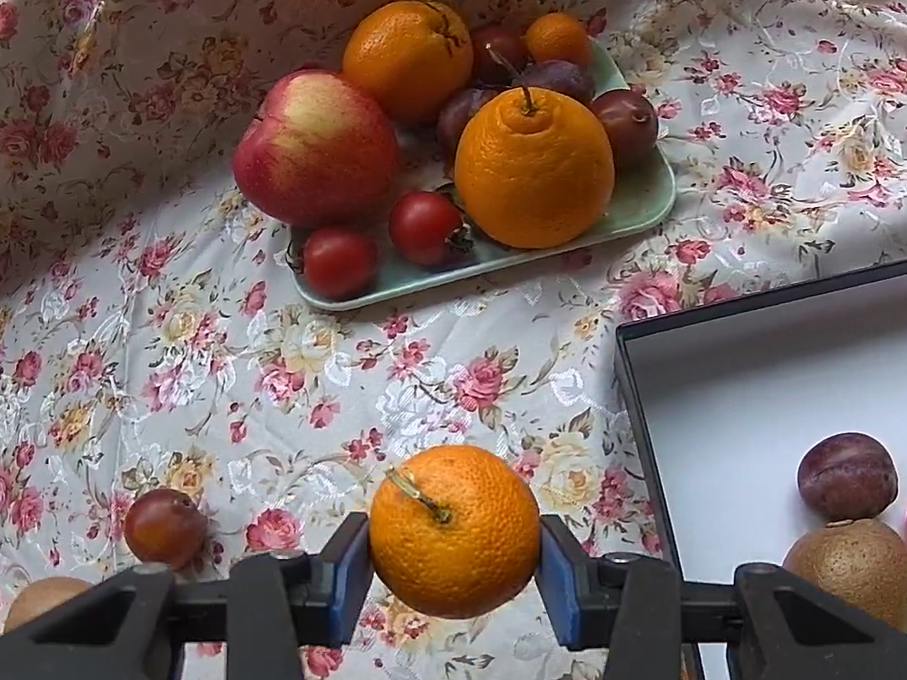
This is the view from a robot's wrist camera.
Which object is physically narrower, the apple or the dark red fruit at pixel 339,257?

the dark red fruit

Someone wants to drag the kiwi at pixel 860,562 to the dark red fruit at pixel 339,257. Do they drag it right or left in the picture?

left

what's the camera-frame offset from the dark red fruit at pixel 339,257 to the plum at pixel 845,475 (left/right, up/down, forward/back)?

right: 7.5 in, down: 3.5 in, back: 3.1 in

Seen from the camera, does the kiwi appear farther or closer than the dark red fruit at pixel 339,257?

closer

